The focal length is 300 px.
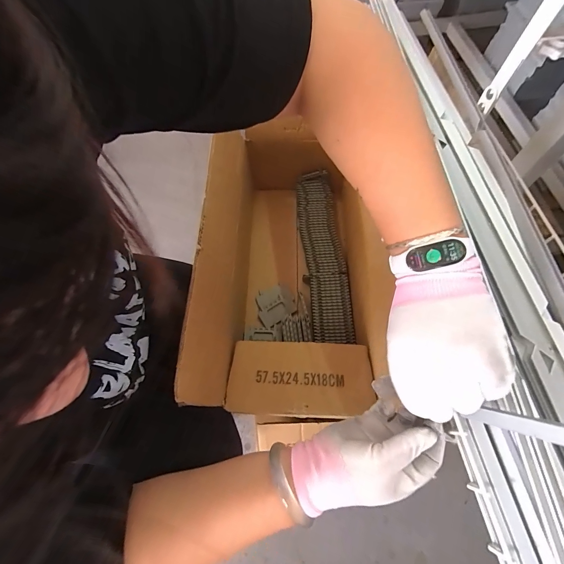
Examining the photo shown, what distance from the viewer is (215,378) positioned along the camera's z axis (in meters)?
0.472

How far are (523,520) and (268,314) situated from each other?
522 mm

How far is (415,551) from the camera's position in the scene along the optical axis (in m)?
0.668

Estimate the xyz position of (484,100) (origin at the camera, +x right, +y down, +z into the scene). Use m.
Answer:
(0.274, -0.246, 0.411)

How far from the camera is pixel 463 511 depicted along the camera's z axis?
2.333ft

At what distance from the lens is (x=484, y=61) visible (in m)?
1.155

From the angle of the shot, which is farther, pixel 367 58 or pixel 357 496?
pixel 357 496

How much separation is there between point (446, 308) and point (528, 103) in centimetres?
125.7

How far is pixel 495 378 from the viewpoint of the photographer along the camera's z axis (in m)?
0.204

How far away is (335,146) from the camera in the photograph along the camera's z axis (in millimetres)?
255

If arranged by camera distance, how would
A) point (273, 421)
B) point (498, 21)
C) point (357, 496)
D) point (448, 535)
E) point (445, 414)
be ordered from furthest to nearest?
point (498, 21) > point (448, 535) > point (273, 421) > point (357, 496) > point (445, 414)

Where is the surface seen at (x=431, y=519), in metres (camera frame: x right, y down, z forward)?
(0.350, 0.557, 0.711)

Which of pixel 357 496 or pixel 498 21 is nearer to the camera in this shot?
pixel 357 496

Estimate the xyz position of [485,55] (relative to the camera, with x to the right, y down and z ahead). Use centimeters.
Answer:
(78.0, -86.9, 116.5)

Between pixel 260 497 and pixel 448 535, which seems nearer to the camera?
pixel 260 497

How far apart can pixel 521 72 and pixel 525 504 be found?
4.219 ft

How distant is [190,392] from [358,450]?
231 millimetres

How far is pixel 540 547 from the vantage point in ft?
0.784

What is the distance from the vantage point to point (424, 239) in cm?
24.8

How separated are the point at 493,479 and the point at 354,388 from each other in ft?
0.790

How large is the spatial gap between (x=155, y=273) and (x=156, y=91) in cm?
53.8

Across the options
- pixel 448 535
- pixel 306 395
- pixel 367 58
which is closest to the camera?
pixel 367 58

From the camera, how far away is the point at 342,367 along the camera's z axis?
0.515 m
